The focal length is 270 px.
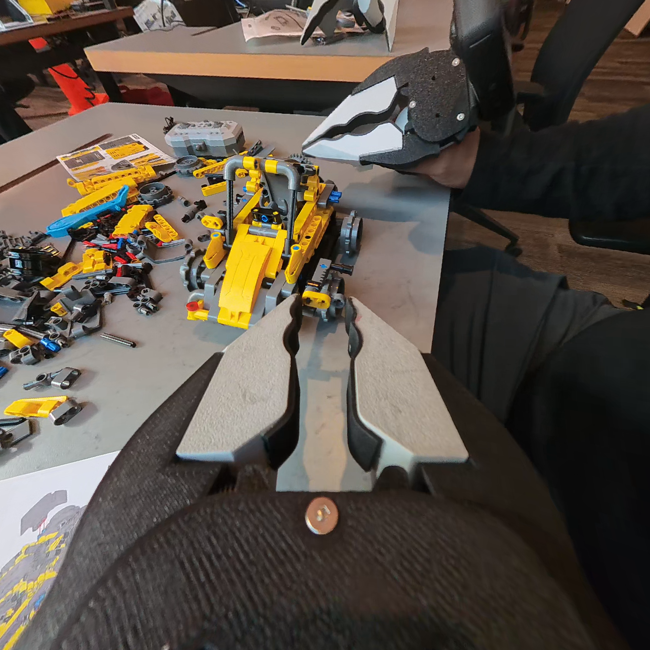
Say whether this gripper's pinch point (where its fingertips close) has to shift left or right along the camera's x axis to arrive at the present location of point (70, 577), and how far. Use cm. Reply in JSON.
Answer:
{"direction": "left", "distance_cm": 4.2}

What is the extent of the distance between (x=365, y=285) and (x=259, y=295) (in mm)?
98

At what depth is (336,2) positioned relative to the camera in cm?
44.6

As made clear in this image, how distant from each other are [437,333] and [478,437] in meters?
0.266

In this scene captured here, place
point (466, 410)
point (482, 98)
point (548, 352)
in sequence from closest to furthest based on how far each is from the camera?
point (466, 410), point (482, 98), point (548, 352)

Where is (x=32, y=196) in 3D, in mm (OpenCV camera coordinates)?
(-389, -171, 363)

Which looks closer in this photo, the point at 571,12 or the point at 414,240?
the point at 414,240

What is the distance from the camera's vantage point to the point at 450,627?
0.126 feet

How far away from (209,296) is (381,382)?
152 millimetres

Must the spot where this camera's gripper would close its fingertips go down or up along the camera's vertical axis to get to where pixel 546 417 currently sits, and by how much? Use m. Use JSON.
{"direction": "down", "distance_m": 0.084}

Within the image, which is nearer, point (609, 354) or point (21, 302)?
point (609, 354)

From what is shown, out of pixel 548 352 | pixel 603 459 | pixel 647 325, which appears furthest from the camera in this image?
pixel 548 352

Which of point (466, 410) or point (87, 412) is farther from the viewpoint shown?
point (87, 412)

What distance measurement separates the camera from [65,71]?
2070mm

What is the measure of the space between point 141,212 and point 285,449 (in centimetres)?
35.3

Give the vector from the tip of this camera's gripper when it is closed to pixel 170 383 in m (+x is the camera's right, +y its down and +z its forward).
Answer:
(-0.109, 0.056, 0.041)

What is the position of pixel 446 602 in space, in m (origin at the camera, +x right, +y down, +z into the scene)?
(0.018, 0.041, 0.040)

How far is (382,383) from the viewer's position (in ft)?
0.270

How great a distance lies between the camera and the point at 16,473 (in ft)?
0.530

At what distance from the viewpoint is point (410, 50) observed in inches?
16.85

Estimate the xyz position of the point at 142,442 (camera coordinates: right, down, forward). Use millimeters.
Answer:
(-44, 29, 66)

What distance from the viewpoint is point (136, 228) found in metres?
0.298

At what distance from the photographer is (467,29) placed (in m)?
0.163

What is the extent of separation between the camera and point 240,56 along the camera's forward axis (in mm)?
470

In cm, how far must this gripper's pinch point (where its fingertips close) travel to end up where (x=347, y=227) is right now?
11.5

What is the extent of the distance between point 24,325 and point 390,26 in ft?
1.960

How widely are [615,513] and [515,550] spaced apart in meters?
0.162
